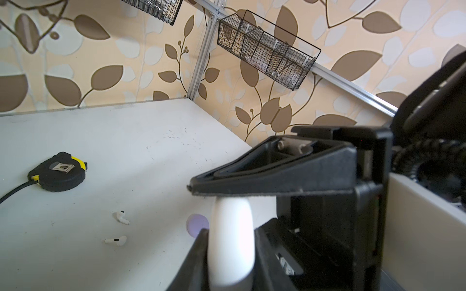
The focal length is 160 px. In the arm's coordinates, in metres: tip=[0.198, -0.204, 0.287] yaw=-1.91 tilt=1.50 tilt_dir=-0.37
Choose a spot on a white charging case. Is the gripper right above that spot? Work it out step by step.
White charging case: at (230, 219)
Going straight down, the gripper lands at: (231, 239)
Error right in the picture ≈ -0.011 m
Error up in the picture ≈ -0.006 m, ignoring height (the point only appears above the landing spot because of the viewpoint)
Picture right, in the arm's axes = (cos(yaw), sin(yaw)) = (cos(-1.91), sin(-1.91)) = (-0.333, -0.943)
Picture up, in the arm's axes = (-sin(yaw), cos(yaw)) = (0.943, -0.333)
Move = error right · picture right + error up · picture up = -0.011 · (-0.333, -0.943) + (-0.006) · (0.943, -0.333) = (-0.002, 0.012) m
Target = tip + move = (0.198, -0.204) + (-0.002, 0.012) = (0.196, -0.192) m
Distance to move = √((-0.002)² + 0.012²) = 0.012 m
Lined up (within 0.02 m)? 0.012 < 0.02, so yes
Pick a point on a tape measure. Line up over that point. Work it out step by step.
Tape measure: at (59, 171)
Going straight down, the gripper lands at: (231, 239)
Error right in the picture ≈ -0.260 m
Error up in the picture ≈ 0.197 m
Picture right, in the arm's axes = (cos(yaw), sin(yaw)) = (cos(-1.91), sin(-1.91)) = (-0.333, -0.943)
Picture up, in the arm's axes = (-sin(yaw), cos(yaw)) = (0.943, -0.333)
Move = error right · picture right + error up · picture up = -0.260 · (-0.333, -0.943) + 0.197 · (0.943, -0.333) = (0.272, 0.180) m
Target = tip + move = (0.198, -0.204) + (0.272, 0.180) = (0.470, -0.024) m
Distance to move = √(0.272² + 0.180²) = 0.326 m
Lined up before the move (within 0.02 m)? 0.326 ≥ 0.02, so no
